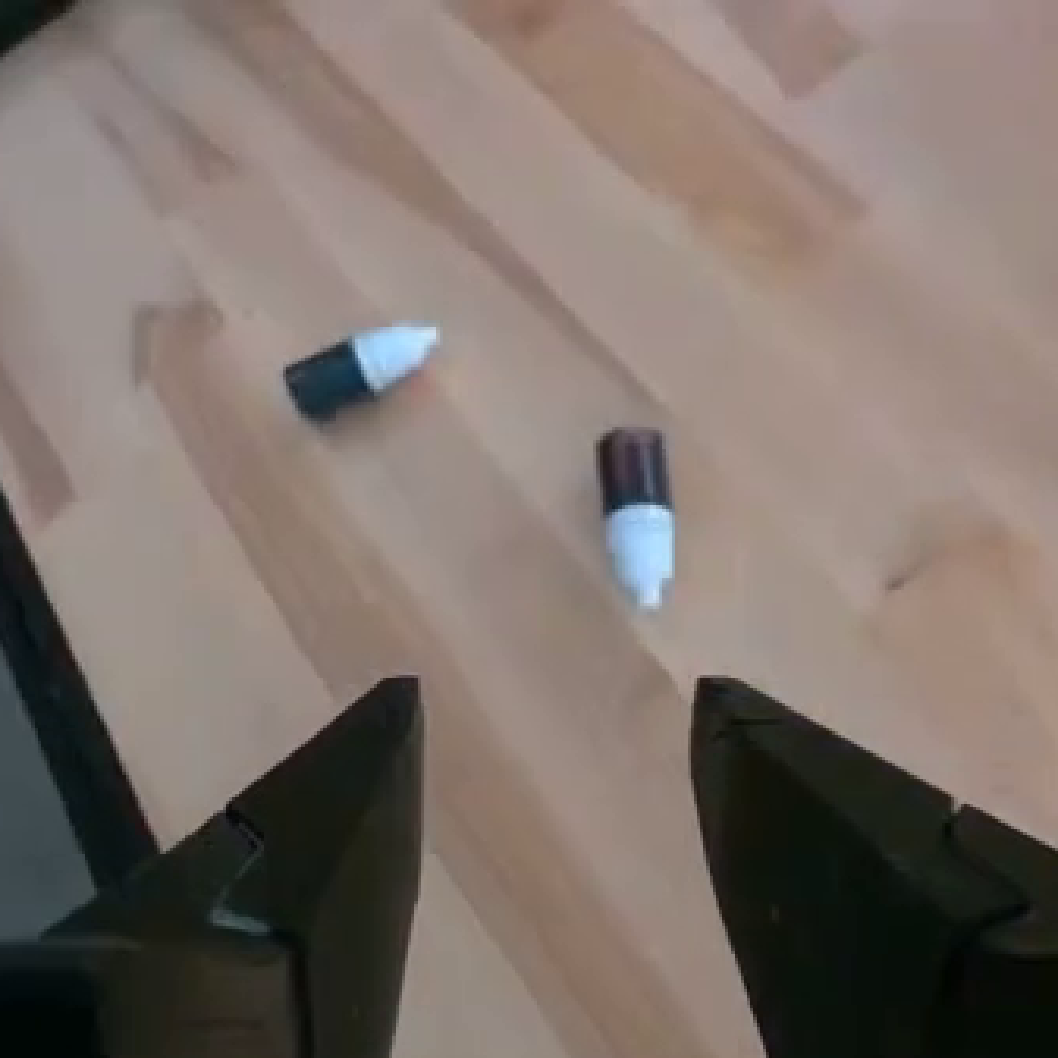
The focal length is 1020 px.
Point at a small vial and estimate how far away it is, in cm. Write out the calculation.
Location: (629, 450)
Endpoints: (628, 428), (649, 609)
Span in the image = √((649 - 628)² + (609 - 428)²) = 182 px
Real span ≈ 4.9 cm
Distance = focal length × real span / span in the image = 1020 × 4.9 / 182 = 27.5 cm
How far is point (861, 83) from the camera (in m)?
0.32
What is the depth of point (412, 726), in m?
0.10
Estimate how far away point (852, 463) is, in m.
0.27
